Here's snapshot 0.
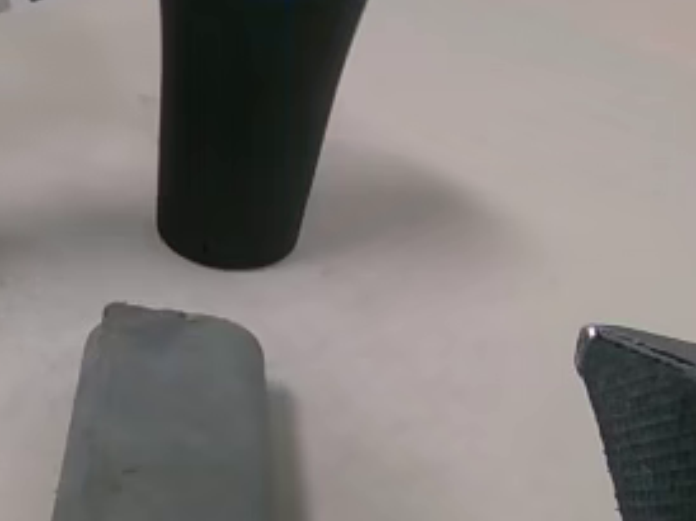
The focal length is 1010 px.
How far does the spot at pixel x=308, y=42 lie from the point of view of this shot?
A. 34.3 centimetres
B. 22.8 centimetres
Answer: A
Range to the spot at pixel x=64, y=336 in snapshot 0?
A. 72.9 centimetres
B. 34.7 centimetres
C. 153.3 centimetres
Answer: B
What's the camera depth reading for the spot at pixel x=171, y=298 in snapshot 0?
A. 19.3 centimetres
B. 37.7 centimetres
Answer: B
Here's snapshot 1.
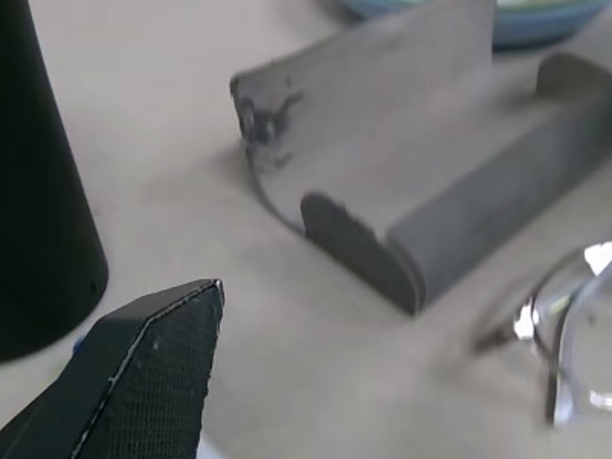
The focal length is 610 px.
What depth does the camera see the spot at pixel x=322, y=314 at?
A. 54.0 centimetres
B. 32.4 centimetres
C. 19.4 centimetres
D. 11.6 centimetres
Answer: C
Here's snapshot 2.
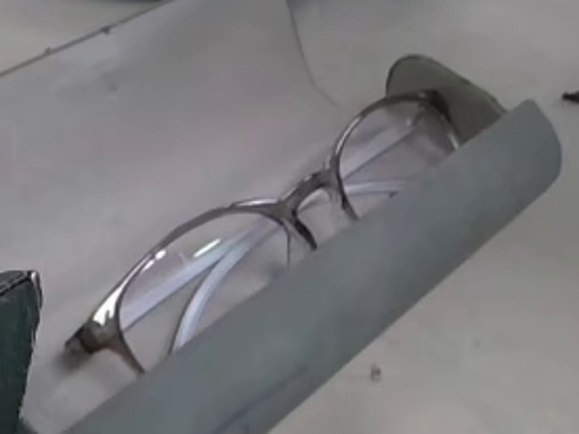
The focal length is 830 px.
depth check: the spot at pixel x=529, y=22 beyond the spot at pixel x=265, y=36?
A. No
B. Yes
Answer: B
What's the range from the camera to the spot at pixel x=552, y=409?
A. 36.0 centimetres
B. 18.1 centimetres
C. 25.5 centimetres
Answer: B
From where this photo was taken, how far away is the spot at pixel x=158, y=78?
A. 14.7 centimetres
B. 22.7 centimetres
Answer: B
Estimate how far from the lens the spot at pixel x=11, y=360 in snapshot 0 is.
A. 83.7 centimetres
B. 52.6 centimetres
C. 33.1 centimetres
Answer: C
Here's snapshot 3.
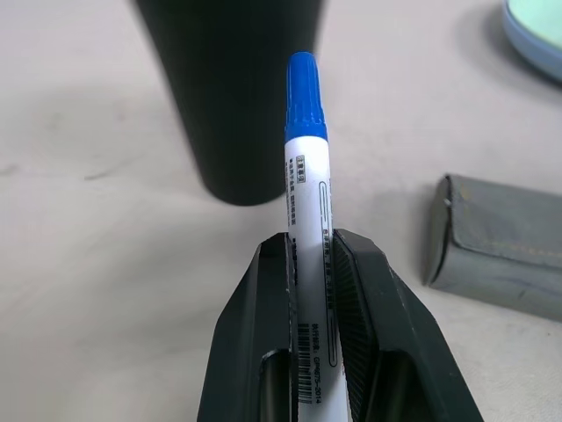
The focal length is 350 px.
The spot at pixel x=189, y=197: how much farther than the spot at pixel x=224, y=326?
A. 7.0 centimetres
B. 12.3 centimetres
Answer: B
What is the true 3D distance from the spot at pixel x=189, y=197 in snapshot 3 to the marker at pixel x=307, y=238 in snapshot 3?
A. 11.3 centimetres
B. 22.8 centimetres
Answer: A
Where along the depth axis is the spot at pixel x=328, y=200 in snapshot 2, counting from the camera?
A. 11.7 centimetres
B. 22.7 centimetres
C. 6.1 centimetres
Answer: B
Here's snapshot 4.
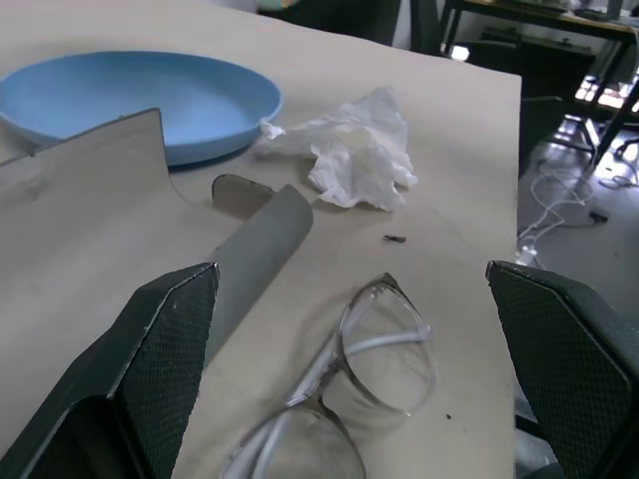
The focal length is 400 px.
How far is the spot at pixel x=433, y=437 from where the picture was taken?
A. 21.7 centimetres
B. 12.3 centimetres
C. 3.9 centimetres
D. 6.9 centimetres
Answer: B
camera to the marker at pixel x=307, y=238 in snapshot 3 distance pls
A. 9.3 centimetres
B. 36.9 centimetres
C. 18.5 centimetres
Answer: A
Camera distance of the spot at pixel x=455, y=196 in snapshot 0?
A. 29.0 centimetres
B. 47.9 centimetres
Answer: B
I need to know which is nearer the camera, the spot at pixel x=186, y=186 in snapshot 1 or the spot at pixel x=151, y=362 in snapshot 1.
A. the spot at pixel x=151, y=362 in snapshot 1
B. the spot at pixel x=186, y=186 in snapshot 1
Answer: A
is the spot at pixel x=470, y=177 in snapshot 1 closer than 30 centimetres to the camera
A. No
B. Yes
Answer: B
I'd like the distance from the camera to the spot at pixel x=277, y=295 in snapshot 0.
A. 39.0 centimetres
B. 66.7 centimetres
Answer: A
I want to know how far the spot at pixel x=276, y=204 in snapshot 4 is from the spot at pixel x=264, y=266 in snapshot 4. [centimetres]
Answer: 2.8 centimetres
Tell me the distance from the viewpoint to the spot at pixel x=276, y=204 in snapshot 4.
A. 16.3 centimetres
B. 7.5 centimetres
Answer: A
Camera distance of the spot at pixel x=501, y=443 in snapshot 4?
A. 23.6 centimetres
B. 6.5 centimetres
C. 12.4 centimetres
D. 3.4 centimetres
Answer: C
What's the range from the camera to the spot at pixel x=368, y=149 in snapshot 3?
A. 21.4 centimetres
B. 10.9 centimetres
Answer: A
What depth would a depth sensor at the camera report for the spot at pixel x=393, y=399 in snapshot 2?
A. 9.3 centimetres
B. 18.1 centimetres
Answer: B
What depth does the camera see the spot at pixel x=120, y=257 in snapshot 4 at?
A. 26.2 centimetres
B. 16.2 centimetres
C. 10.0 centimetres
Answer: B
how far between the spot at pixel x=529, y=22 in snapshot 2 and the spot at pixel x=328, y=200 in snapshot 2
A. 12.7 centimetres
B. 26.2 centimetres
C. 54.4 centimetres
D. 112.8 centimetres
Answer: A
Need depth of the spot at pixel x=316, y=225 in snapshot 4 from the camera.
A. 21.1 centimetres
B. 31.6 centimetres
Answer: A
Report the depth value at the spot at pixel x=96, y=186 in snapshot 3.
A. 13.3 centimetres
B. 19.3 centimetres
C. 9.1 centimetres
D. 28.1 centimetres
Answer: B
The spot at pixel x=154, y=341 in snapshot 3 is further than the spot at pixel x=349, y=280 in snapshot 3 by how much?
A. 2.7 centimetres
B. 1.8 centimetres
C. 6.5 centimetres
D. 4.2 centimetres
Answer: C
